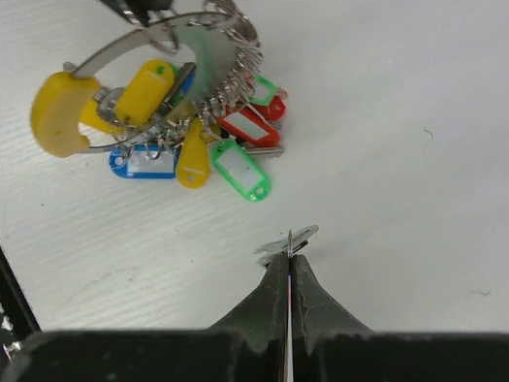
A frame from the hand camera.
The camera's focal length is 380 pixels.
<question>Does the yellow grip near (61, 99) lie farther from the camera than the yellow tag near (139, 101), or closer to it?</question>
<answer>closer</answer>
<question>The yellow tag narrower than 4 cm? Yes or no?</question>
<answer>yes</answer>
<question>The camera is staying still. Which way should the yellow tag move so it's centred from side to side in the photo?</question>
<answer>right</answer>
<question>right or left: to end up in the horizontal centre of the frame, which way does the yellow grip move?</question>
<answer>right</answer>
